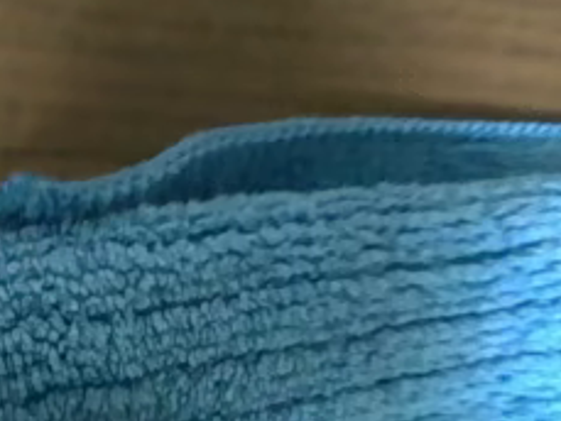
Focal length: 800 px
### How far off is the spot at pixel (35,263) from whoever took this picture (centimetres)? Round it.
11 cm, roughly.

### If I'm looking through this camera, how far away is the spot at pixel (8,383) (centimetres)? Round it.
10 cm, roughly.

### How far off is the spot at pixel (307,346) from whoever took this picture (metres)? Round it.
The depth is 0.12 m.

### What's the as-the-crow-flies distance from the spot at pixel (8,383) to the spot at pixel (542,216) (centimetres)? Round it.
Looks like 9 cm.

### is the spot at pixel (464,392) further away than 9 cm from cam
Yes

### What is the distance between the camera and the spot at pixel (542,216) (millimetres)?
It's about 141 mm away.

